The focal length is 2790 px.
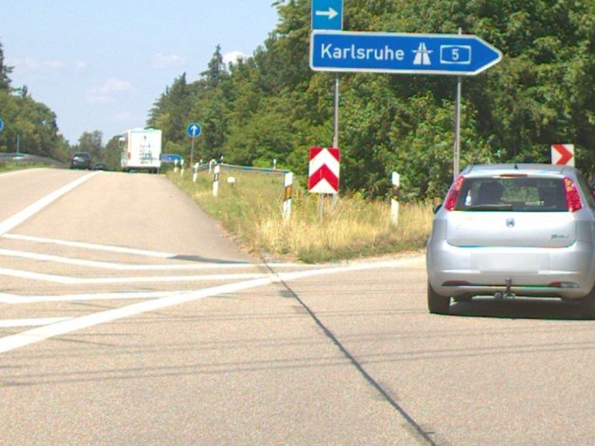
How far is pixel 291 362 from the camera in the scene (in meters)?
19.9

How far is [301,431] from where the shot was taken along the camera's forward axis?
15192mm

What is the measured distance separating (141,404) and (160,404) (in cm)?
12

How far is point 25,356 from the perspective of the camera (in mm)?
19802

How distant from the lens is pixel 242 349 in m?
21.2

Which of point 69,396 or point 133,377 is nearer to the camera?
point 69,396

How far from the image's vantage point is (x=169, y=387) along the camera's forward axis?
17.8 meters

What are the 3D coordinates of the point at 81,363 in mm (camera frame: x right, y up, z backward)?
(-1476, -957, -19147)

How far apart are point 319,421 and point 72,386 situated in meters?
2.44

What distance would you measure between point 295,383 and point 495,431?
3.05 m

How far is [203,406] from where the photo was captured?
16.6 m

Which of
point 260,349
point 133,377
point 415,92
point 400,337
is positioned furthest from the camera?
point 415,92

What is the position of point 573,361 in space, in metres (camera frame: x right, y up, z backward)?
(2.04, -1.02, -20.55)

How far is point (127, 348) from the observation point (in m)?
20.9

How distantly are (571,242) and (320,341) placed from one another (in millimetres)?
3988

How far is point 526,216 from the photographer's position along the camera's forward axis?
1009 inches

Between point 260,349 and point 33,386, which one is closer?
point 33,386

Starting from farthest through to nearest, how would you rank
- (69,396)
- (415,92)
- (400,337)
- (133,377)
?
(415,92) > (400,337) > (133,377) > (69,396)

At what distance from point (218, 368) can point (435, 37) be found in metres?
39.1

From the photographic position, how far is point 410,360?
2056 centimetres

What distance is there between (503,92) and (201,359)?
43.4m

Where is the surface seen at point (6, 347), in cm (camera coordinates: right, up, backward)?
(-214, -91, -2057)

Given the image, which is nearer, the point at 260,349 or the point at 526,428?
the point at 526,428
